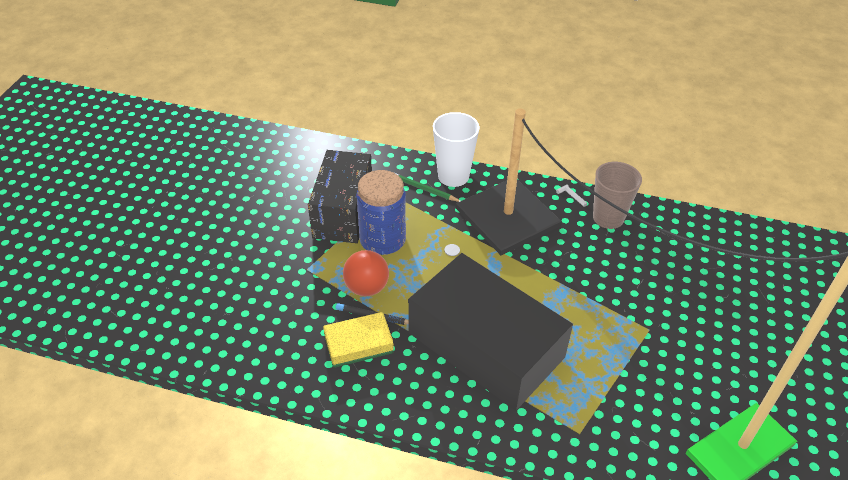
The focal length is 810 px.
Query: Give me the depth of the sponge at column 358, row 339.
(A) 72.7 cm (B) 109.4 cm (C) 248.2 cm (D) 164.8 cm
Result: (B) 109.4 cm
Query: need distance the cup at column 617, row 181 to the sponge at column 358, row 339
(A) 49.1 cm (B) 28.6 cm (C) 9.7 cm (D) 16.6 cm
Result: (A) 49.1 cm
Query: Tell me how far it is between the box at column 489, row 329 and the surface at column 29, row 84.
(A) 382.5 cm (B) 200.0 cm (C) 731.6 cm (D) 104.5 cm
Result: (D) 104.5 cm
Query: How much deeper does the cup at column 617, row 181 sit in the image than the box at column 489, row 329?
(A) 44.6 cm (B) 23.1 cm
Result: (B) 23.1 cm
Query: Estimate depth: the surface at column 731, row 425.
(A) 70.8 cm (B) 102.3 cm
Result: (B) 102.3 cm
